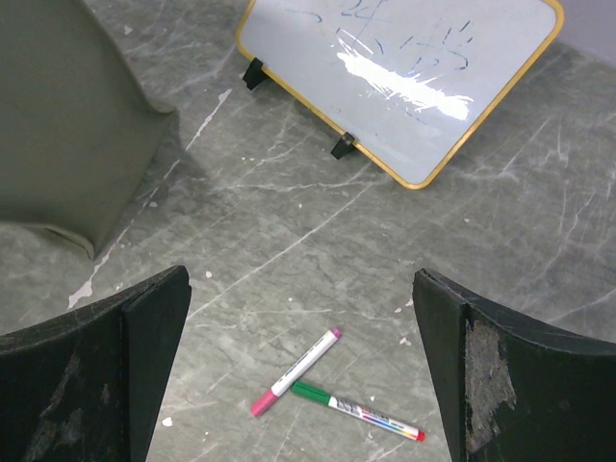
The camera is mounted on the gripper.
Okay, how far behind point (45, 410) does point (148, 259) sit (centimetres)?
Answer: 37 cm
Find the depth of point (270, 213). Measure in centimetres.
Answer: 44 cm
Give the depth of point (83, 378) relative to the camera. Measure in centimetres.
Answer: 8 cm
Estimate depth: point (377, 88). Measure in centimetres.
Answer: 41 cm
